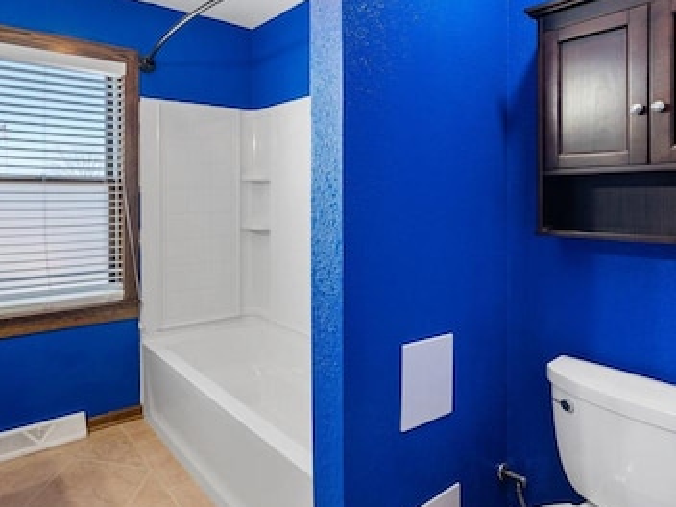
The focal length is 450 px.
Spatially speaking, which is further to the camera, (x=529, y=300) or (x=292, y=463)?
(x=529, y=300)

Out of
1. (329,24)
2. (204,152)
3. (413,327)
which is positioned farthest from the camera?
(204,152)

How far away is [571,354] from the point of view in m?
1.80

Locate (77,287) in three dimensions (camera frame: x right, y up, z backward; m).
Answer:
(-1.49, -0.20, -2.32)

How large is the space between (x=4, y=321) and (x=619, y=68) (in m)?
2.67

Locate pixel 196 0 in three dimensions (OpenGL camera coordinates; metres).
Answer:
(-0.84, 1.51, -2.43)

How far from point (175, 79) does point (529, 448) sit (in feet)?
8.17

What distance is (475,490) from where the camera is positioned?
184 centimetres

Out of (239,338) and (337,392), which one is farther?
(239,338)

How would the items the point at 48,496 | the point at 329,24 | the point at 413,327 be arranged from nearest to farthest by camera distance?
the point at 329,24
the point at 413,327
the point at 48,496

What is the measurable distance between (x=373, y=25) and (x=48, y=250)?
2025mm

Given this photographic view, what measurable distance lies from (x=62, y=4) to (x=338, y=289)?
7.12 ft

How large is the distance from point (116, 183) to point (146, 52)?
0.80m

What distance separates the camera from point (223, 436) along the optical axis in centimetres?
190

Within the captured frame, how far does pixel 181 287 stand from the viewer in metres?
2.72

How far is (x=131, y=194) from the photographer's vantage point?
2415 millimetres

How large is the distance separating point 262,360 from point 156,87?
5.95 ft

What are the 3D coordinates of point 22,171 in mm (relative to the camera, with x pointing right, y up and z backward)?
(-1668, 423, -2025)

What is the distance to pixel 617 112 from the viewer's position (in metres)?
1.50

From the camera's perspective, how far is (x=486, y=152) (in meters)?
1.73

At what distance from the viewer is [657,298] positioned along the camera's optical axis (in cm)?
163

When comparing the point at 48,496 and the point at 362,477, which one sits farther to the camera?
the point at 48,496

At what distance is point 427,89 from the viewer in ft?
4.76
